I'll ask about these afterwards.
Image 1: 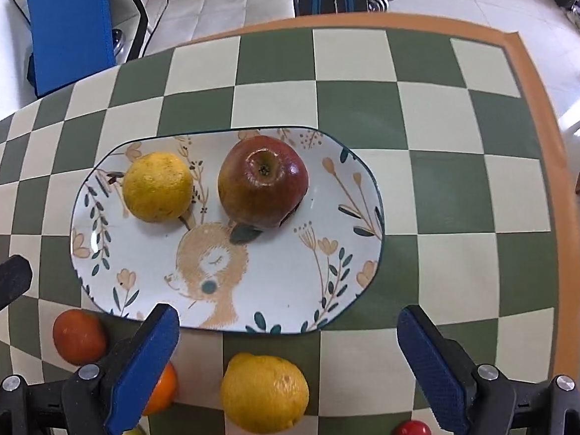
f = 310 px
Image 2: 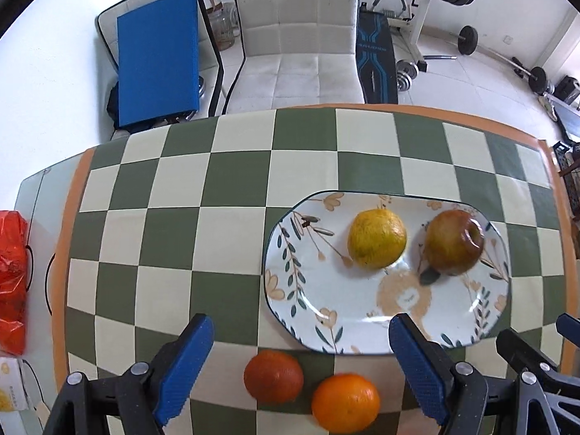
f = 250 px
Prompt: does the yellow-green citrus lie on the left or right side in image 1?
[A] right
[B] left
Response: B

